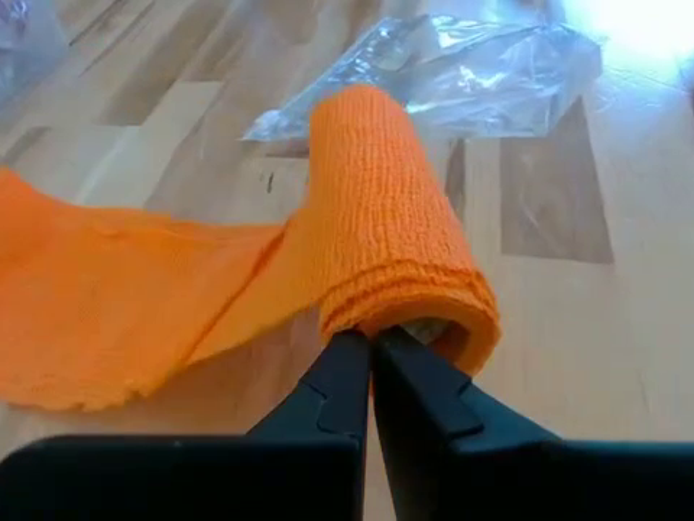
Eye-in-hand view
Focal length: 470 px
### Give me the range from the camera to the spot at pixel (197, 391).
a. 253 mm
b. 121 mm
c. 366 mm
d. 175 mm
d. 175 mm

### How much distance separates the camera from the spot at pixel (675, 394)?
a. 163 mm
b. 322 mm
a. 163 mm

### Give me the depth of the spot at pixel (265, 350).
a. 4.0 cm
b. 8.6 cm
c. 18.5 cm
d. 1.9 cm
c. 18.5 cm

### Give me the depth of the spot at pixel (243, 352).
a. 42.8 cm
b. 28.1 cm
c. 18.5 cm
c. 18.5 cm

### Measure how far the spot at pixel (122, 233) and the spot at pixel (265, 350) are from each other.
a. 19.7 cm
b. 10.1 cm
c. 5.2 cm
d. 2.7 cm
b. 10.1 cm

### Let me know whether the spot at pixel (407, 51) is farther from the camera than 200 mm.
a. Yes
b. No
a. Yes

